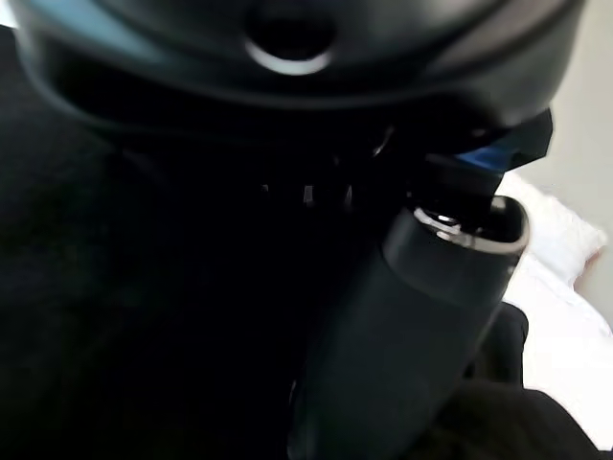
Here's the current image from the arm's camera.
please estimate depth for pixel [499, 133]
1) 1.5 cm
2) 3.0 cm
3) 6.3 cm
3) 6.3 cm
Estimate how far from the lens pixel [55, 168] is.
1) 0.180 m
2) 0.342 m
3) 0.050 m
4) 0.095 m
4) 0.095 m
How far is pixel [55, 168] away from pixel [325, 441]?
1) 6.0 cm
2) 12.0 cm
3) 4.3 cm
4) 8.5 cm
2) 12.0 cm
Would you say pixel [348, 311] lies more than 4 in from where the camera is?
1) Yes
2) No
2) No
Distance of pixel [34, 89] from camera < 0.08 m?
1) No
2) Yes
1) No
